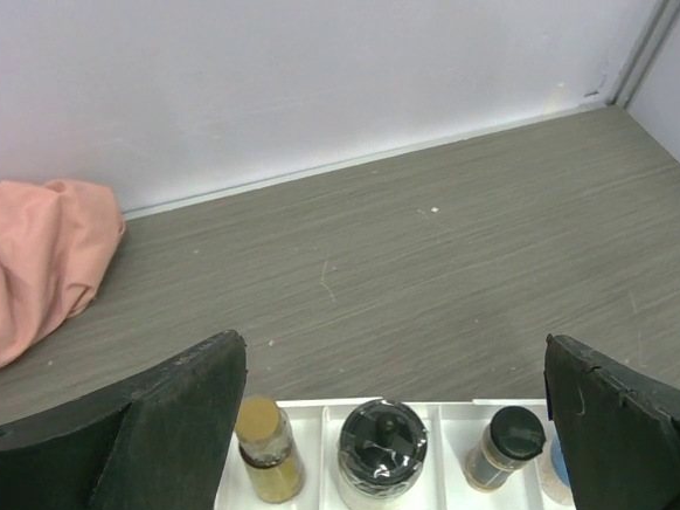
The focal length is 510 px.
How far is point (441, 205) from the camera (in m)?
0.64
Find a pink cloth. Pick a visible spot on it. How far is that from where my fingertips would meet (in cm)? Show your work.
Where the fingertips would meet: at (394, 344), depth ≈ 14.9 cm
Pink cloth: at (12, 242), depth ≈ 44.8 cm
Forward = object depth - fingertip depth = 44.8 - 14.9 = 29.9 cm
Right of the fingertips ≈ -34.8 cm
Down from the fingertips ≈ -5.5 cm
Straight-line distance = √(forward² + right² + down²) = √(29.9² + (-34.8)² + (-5.5)²) = 46.2 cm
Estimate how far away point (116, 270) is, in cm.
53.2
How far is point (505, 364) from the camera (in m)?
0.52
